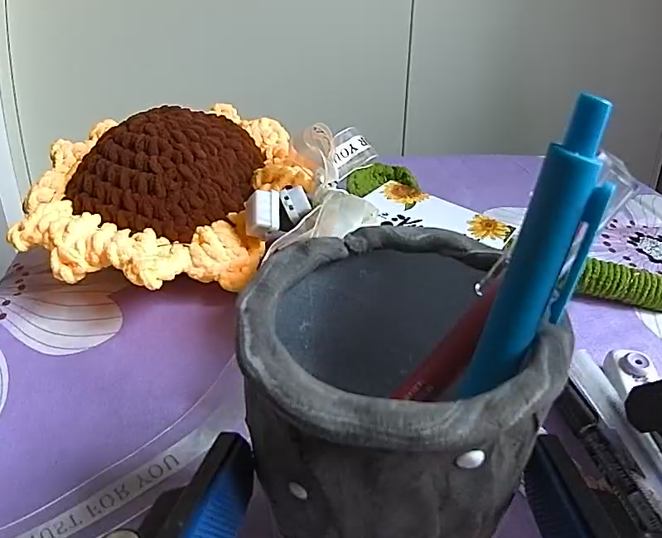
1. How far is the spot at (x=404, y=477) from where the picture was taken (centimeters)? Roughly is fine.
8 centimeters or so.
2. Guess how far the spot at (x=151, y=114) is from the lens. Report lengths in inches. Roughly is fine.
Somewhere near 12 inches.
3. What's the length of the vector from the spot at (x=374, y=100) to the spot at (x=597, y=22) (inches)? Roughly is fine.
Straight line: 15 inches.
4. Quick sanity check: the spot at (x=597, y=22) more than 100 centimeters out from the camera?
no
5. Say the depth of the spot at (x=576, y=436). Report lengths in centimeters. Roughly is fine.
18 centimeters, roughly.
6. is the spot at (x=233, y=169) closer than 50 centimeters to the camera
yes
